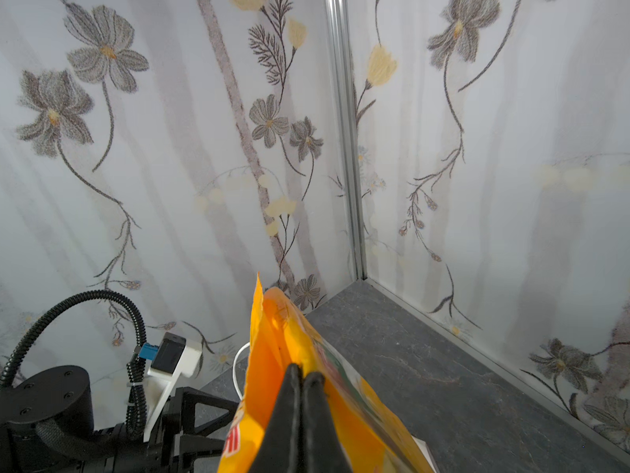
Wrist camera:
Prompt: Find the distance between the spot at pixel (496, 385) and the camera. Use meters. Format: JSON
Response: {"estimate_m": 0.579}

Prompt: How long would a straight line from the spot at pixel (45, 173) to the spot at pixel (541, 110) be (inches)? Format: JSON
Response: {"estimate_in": 29.8}

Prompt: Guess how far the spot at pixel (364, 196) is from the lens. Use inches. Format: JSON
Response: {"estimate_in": 30.3}

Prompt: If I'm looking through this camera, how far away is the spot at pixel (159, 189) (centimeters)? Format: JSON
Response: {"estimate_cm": 49.9}

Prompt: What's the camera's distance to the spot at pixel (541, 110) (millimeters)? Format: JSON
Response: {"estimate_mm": 400}

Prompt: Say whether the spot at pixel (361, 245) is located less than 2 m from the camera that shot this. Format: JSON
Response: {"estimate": true}

